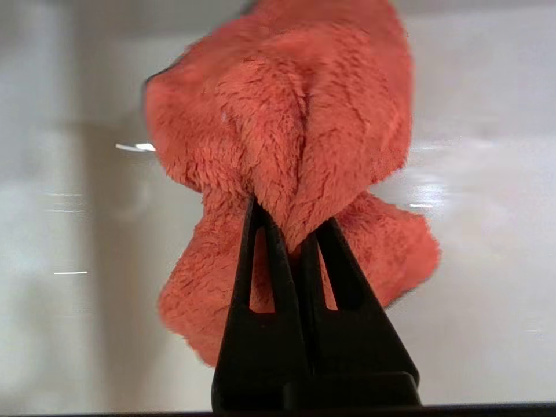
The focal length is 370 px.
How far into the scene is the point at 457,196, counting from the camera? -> ~22.5 cm
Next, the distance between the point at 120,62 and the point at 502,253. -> ~26.0 cm
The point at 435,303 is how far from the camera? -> ~23.1 cm
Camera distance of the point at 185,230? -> ~23.7 cm
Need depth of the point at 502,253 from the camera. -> ~22.6 cm
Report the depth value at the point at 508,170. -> ~22.2 cm
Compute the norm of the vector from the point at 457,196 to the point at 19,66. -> ~28.8 cm
